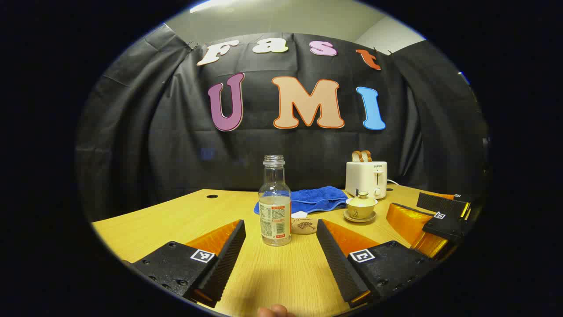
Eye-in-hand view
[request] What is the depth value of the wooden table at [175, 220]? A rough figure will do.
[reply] 29 cm, roughly.
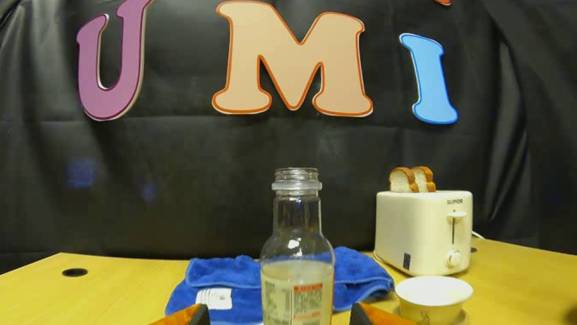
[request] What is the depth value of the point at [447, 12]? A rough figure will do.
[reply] 70 cm, roughly.
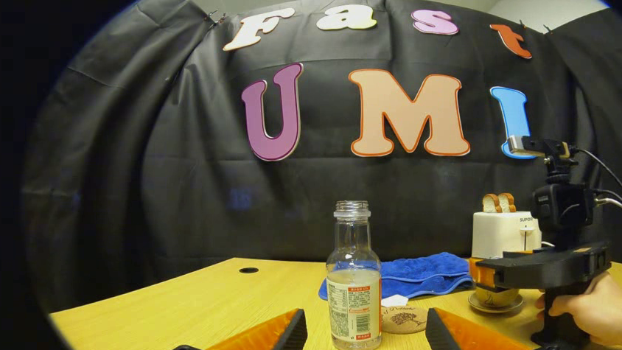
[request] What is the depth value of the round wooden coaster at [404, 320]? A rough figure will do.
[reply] 25 cm, roughly.
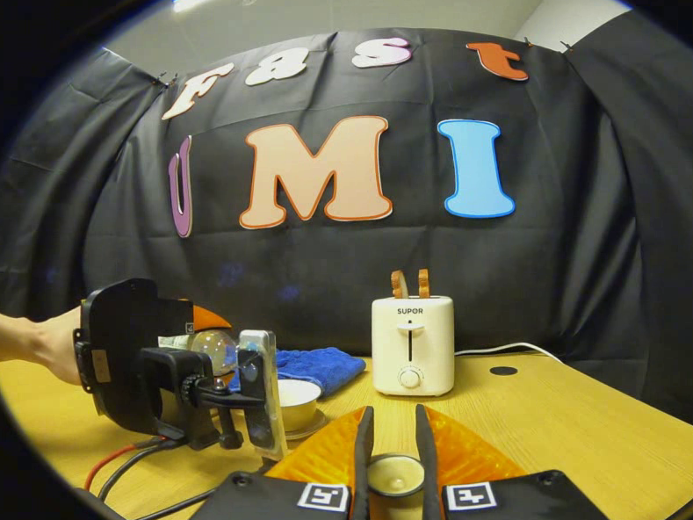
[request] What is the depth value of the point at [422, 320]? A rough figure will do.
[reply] 38 cm, roughly.
